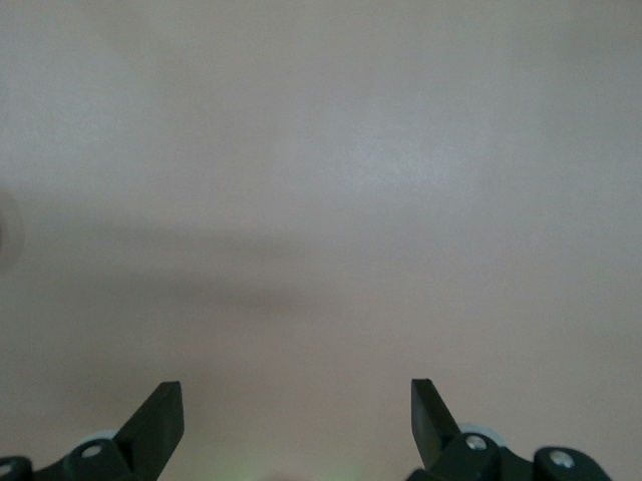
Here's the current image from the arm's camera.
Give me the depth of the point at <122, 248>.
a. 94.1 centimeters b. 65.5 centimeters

b.

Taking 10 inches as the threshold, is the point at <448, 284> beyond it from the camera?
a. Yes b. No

a.

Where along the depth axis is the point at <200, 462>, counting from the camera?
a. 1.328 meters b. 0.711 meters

b.

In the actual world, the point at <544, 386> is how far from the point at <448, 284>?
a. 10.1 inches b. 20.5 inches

a.

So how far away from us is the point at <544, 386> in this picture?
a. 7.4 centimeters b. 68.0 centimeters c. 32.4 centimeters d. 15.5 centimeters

b.

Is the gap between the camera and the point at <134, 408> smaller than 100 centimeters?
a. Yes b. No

a.

